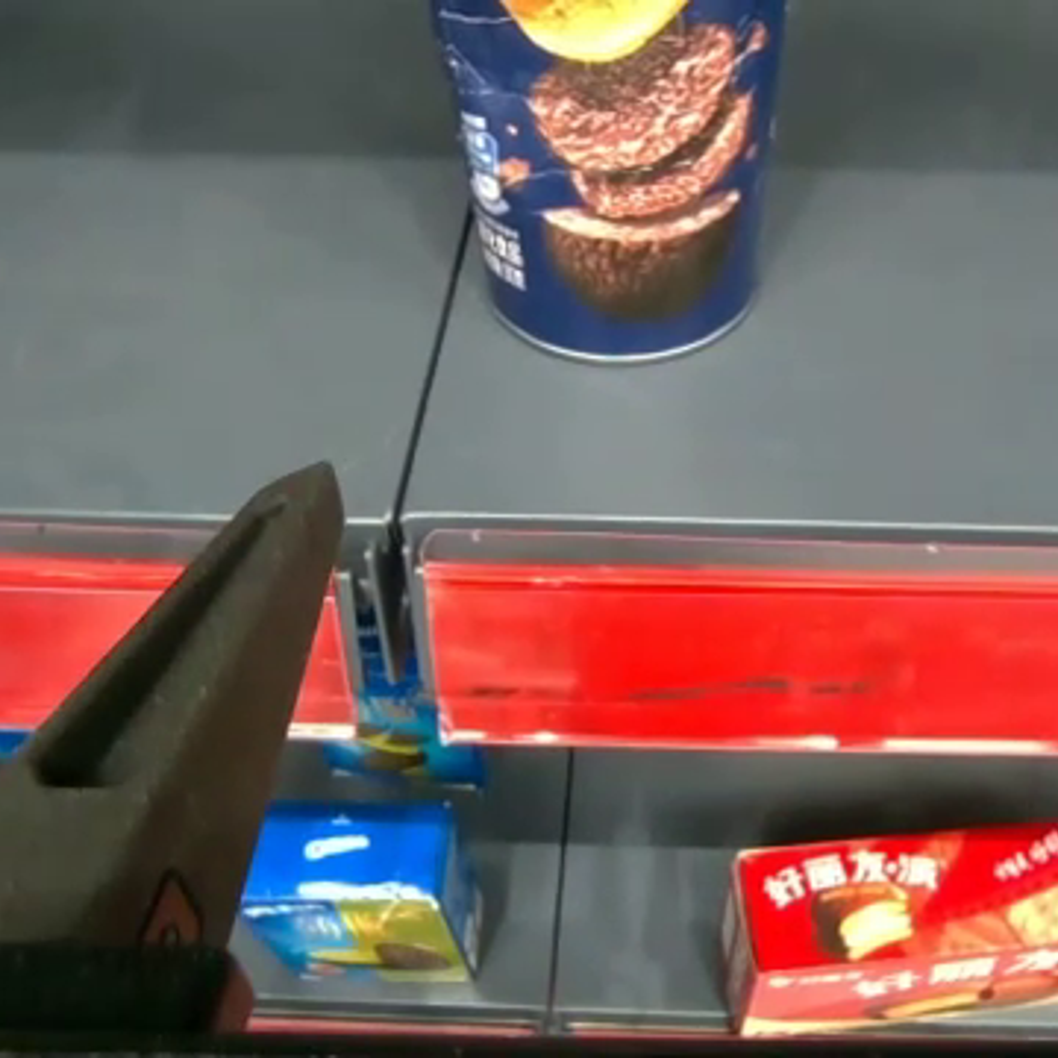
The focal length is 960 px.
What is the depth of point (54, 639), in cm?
20.0
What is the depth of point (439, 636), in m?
0.19
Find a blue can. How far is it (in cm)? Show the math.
Position in the image: (606, 177)
Edges: (468, 180), (759, 180)
Size in pixels = 759 − 468 = 291 px
True size ≈ 6.2 cm
Distance from the camera = focal length × true size ÷ size in pixels = 960 × 6.2 ÷ 291 = 20.5 cm
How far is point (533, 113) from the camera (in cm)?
18.2
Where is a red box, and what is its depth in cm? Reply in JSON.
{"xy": [977, 912], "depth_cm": 44.5}
